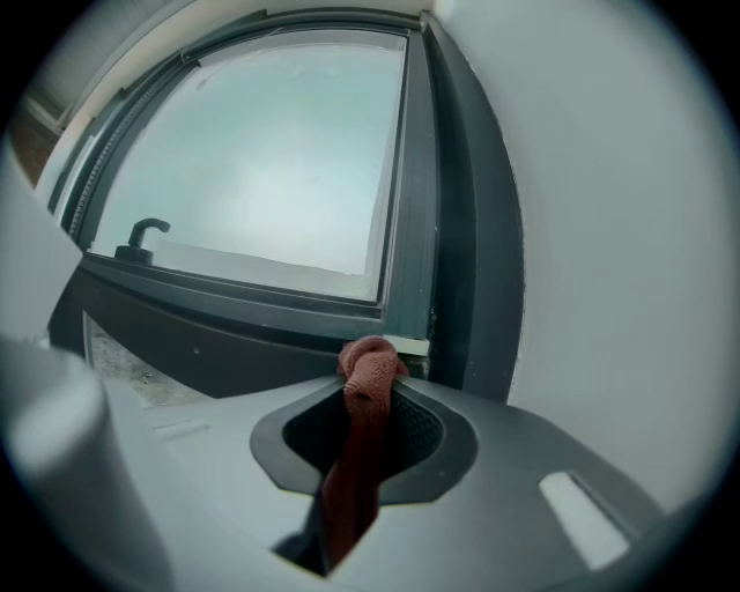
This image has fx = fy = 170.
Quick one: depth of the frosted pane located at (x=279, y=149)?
around 20.1 cm

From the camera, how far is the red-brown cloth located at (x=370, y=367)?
around 9.0 cm

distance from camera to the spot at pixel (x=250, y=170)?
around 19.4 cm

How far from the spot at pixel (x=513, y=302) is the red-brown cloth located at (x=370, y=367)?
around 9.8 cm

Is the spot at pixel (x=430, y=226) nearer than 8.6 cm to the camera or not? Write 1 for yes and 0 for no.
0

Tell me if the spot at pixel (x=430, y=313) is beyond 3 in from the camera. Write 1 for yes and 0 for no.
1

